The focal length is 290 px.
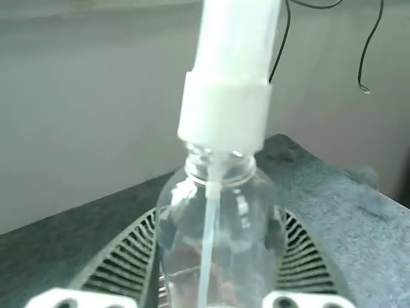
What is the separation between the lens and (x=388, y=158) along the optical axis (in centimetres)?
84.7

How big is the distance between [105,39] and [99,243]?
0.24 m

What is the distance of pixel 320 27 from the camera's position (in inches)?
18.94

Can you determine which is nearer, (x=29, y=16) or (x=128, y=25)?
(x=29, y=16)

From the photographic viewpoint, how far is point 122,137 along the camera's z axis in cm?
39.6

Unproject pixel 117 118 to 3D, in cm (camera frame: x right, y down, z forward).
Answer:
(-12.5, -4.7, 38.1)

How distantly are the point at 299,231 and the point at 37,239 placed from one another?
1.193ft

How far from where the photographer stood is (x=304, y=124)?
22.81 inches

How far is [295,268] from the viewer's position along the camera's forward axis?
0.296ft

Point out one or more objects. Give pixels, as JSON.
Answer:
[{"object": "capped bottle", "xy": [219, 211]}]

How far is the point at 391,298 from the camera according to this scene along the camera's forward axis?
0.27m

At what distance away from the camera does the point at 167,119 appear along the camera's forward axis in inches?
16.50

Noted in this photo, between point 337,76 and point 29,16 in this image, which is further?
point 337,76

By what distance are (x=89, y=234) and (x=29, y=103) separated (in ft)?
0.55

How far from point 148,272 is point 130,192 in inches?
13.77

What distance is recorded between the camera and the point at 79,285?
0.08m

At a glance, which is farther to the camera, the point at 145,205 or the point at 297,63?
the point at 297,63

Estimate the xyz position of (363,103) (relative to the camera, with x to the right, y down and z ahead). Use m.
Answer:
(0.339, -0.114, 0.652)
